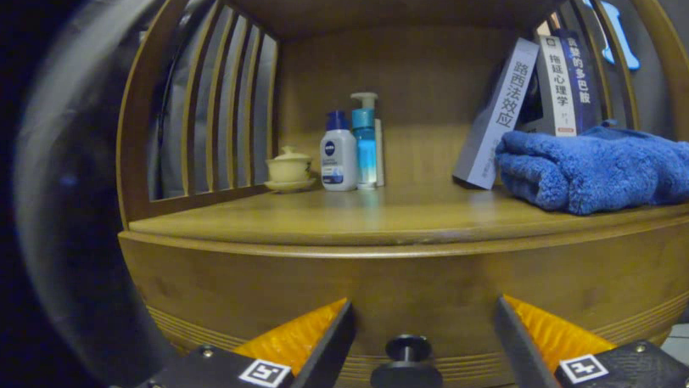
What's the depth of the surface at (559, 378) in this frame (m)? 0.049 meters
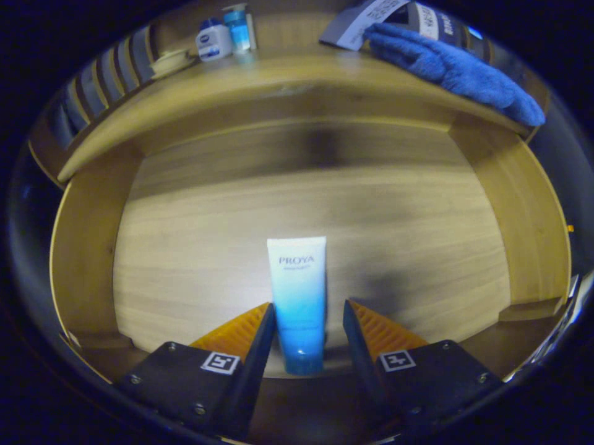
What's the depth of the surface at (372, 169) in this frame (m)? 0.202 meters
